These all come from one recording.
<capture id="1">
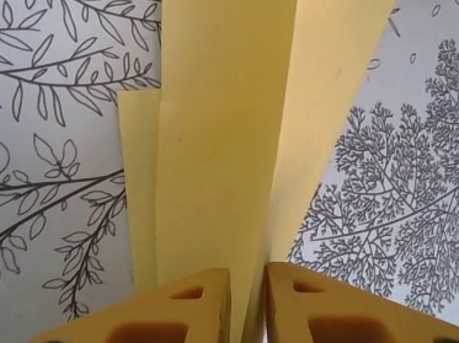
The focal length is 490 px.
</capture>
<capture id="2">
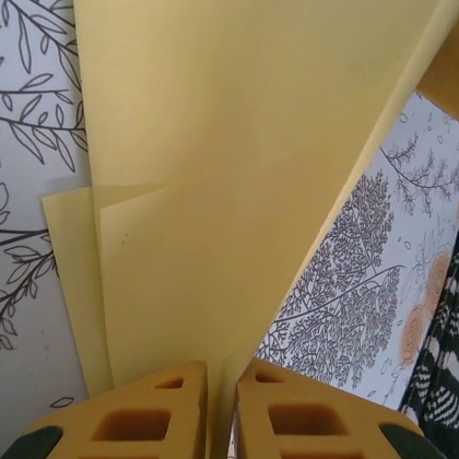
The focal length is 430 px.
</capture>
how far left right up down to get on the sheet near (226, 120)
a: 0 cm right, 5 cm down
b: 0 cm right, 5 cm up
b: 0 cm right, 5 cm up
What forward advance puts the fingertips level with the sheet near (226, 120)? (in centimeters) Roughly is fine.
1 cm
